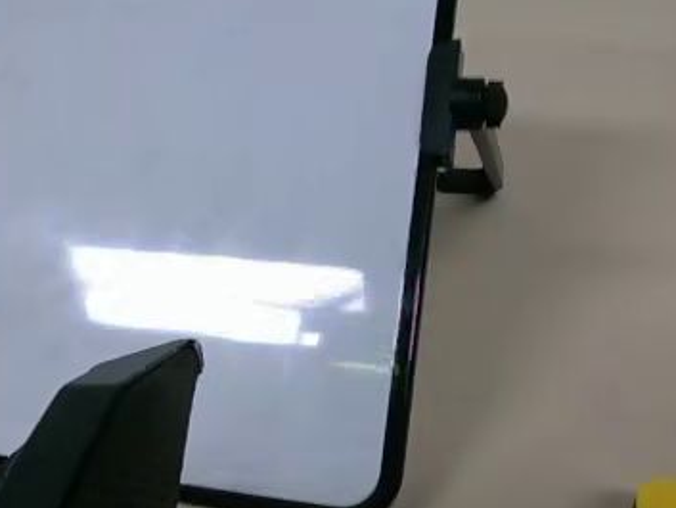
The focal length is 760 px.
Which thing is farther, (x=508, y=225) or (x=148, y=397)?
(x=508, y=225)

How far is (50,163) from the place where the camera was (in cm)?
23.2

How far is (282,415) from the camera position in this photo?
198 mm

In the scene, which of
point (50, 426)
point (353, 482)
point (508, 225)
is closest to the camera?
point (50, 426)

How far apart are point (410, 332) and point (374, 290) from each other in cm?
1.5

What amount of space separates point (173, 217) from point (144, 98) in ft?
0.128

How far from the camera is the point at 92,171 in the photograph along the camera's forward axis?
0.228m

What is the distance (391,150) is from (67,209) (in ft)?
0.319

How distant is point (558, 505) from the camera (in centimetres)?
18.8

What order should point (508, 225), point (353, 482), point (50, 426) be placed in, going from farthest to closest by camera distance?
point (508, 225), point (353, 482), point (50, 426)

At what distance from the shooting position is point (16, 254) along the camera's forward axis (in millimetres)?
227

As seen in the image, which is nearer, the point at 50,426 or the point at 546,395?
the point at 50,426

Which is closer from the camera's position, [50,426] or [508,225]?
[50,426]

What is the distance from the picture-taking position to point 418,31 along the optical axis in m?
0.217

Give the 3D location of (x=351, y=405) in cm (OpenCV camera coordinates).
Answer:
(0.4, 3.9, 19.5)

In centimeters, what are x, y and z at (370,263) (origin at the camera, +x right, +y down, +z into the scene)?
(0.9, 0.3, 20.3)

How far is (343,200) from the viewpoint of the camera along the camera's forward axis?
20.9 cm

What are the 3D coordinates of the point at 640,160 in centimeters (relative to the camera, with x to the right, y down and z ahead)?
(12.9, -4.0, 32.0)

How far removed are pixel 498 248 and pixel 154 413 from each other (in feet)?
0.677

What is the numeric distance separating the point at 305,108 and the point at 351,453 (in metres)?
0.097

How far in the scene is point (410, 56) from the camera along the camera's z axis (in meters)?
0.215

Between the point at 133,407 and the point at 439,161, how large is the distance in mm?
143

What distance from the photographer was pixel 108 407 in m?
0.075
